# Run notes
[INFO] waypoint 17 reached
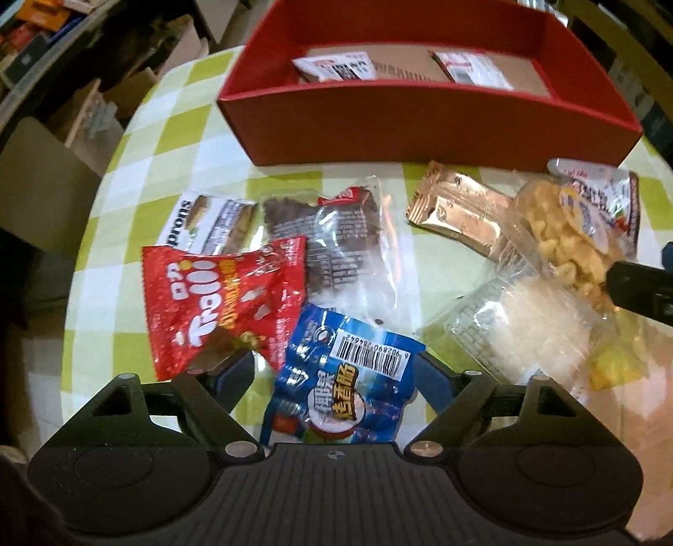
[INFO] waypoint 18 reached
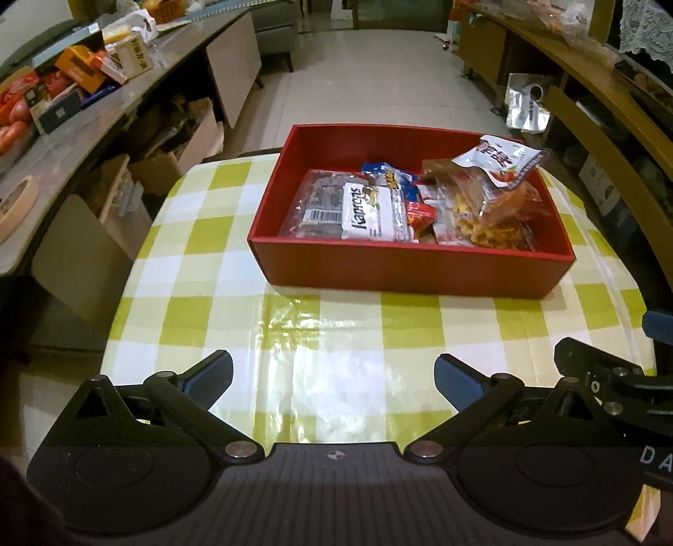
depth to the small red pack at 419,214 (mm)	296
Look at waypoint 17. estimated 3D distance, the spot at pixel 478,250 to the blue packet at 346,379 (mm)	108
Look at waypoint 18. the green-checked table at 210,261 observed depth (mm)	328
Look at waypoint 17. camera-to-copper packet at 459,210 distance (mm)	178
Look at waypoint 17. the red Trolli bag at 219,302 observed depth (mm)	160
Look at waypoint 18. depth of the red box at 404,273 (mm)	262
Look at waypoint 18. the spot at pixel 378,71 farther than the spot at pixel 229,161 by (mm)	759
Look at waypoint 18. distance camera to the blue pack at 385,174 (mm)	344
